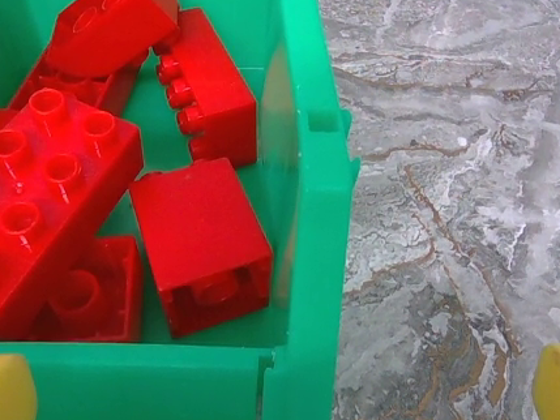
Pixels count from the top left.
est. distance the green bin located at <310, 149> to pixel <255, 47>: 0.121 m
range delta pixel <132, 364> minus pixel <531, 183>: -0.097 m
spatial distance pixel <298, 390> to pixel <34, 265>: 0.068 m
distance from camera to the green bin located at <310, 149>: 0.103 m
